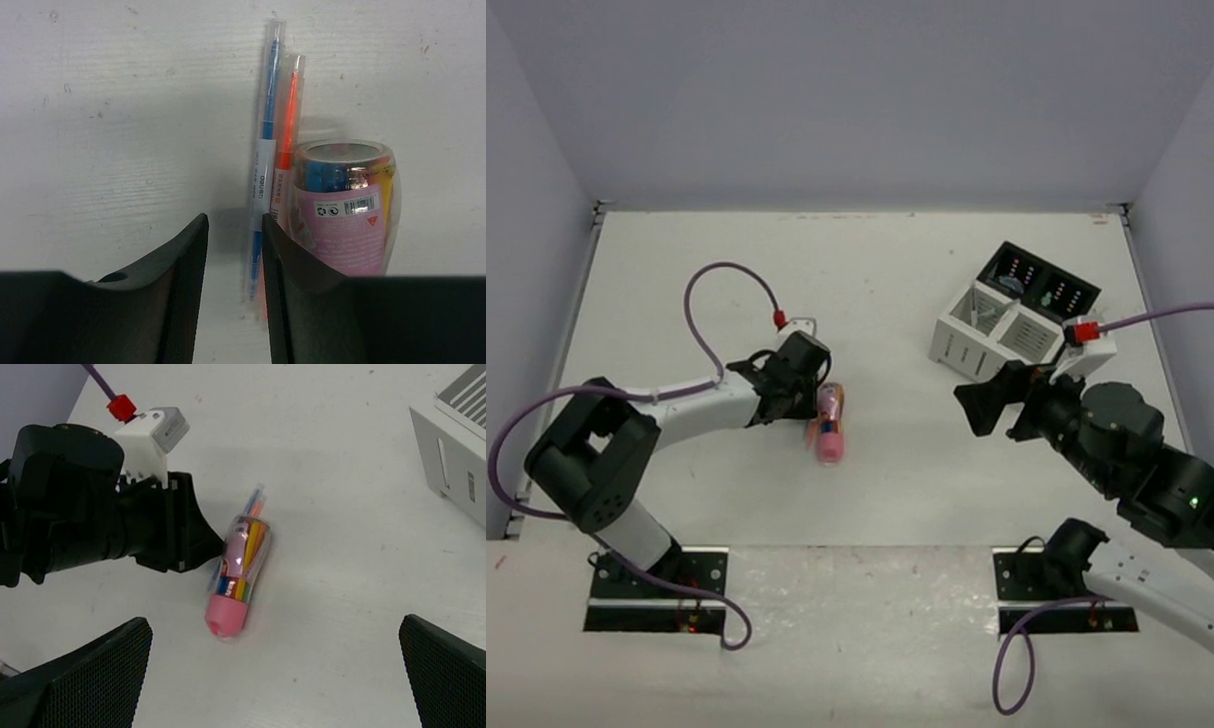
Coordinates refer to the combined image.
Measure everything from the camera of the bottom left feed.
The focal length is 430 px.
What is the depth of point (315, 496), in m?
0.492
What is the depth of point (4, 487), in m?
0.311
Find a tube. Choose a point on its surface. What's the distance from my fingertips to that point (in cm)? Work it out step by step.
Where the fingertips would meet: pixel (274, 615), depth ≈ 14.9 cm
Tube: pixel (235, 569), depth ≈ 45.9 cm
Forward = object depth - fingertip depth = 45.9 - 14.9 = 31.0 cm
Right of the fingertips ≈ -4.5 cm
Down from the fingertips ≈ -1.2 cm
Total distance = √(forward² + right² + down²) = √(31.0² + (-4.5)² + (-1.2)²) = 31.3 cm
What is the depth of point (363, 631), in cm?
41.6
